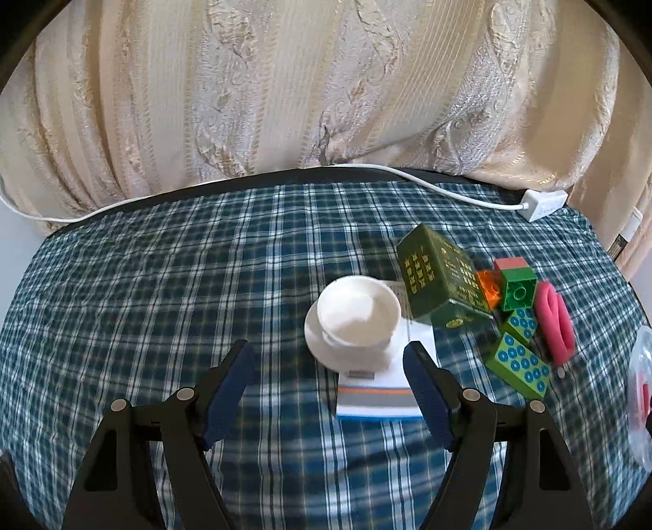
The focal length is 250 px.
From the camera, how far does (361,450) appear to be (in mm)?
124

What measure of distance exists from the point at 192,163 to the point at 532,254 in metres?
0.48

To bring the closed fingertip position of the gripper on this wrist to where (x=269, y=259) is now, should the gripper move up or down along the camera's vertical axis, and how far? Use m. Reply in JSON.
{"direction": "up", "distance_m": 0.050}

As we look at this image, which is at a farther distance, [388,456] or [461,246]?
[461,246]

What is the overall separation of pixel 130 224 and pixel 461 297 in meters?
0.40

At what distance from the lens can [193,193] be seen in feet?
1.05

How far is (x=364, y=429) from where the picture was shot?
133 mm

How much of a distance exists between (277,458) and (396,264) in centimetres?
18.5

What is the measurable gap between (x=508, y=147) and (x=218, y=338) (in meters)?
0.49

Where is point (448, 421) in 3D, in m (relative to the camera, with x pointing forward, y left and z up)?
(0.061, -0.038, -0.045)

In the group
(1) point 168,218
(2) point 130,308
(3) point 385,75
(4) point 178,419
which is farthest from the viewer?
(1) point 168,218

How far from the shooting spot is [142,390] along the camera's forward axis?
0.455 feet

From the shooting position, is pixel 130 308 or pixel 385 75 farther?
pixel 385 75

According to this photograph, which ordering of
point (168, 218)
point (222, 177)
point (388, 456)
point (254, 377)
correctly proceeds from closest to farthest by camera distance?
point (388, 456) → point (254, 377) → point (168, 218) → point (222, 177)

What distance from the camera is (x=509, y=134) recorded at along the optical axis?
291 millimetres

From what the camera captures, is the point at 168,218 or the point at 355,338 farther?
the point at 168,218

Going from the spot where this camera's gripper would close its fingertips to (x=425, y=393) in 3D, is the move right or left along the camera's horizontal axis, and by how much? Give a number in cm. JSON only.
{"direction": "right", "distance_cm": 3.7}

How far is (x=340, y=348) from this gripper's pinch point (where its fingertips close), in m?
0.01

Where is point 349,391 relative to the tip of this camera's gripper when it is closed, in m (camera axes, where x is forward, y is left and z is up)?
(0.002, -0.013, -0.032)

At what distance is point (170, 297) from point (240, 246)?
0.286 ft

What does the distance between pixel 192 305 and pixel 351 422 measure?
15.6 centimetres

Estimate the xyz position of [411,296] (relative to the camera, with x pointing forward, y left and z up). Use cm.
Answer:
(15.9, -5.6, -1.4)

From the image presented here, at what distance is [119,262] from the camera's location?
226mm

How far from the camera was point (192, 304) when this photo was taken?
194mm

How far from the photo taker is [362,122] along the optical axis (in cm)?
28.5

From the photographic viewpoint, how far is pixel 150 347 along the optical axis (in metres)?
0.16

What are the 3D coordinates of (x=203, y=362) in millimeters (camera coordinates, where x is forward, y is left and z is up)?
(161, 91, -64)
